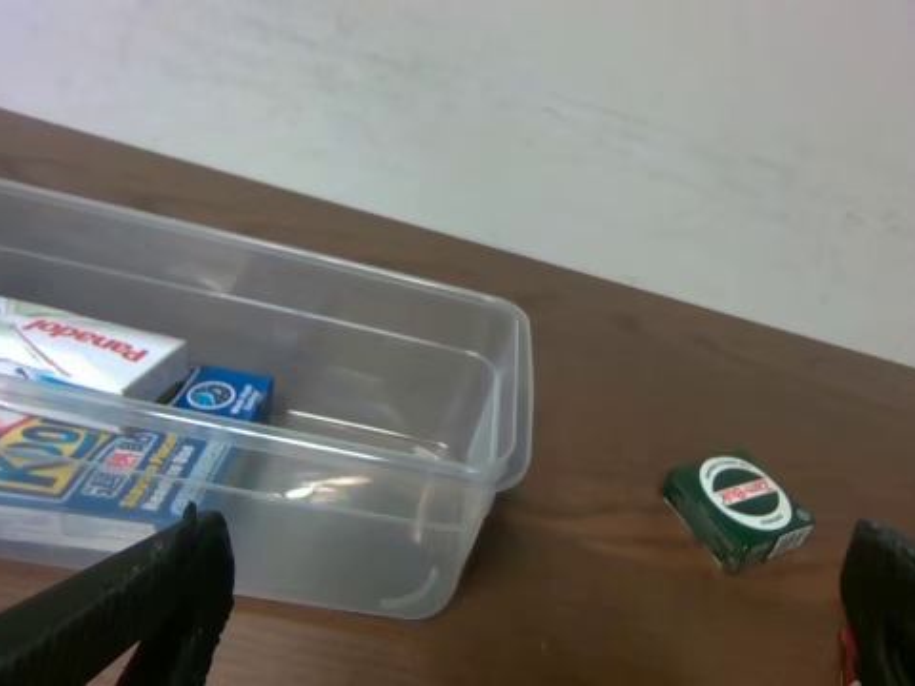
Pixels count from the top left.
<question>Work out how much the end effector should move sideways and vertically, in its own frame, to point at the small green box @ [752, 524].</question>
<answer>Shift 0.116 m to the right and 0.158 m down.</answer>
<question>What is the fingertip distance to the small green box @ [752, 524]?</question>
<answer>Something like 0.274 m.</answer>
